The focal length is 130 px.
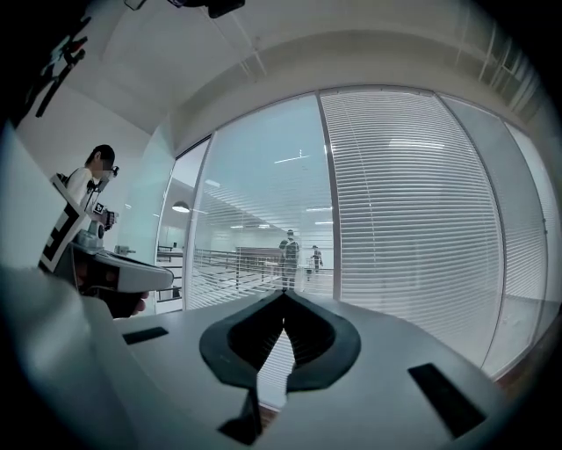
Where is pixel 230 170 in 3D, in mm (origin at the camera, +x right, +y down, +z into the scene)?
(-340, -353, 818)

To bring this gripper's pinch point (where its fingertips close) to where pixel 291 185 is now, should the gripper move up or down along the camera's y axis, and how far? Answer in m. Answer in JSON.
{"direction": "up", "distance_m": 0.233}

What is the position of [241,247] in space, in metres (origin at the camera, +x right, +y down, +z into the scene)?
(-0.217, 0.130, 0.685)

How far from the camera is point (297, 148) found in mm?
650

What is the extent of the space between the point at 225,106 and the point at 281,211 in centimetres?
122.8

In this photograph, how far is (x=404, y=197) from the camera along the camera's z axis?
1.362 feet

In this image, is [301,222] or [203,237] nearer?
[301,222]

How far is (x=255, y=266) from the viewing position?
63.4cm

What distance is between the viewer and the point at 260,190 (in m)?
0.693

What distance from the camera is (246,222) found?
695 mm

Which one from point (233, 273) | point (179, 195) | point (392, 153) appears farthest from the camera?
point (179, 195)

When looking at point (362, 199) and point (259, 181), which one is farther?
point (259, 181)

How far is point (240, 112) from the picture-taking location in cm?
90.3

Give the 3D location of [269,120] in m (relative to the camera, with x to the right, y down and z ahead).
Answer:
(-0.085, -0.694, 0.771)

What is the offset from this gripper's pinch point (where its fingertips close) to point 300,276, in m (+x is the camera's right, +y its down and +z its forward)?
(0.088, 0.175, 0.435)

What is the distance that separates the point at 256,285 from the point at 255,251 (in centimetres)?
16.6

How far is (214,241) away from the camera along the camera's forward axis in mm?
770

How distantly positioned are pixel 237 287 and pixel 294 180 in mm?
632

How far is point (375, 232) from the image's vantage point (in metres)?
0.449

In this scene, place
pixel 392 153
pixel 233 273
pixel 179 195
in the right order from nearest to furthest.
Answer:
pixel 392 153
pixel 233 273
pixel 179 195

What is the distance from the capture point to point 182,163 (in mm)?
1292

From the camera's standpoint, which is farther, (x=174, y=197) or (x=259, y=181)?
(x=174, y=197)

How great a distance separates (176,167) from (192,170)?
49.0cm

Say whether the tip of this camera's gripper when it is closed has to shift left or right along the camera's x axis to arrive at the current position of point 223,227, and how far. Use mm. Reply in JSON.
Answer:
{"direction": "left", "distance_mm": 342}

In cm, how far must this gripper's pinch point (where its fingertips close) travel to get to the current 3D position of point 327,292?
47.9

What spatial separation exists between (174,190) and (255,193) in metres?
1.298

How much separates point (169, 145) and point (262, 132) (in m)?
1.562
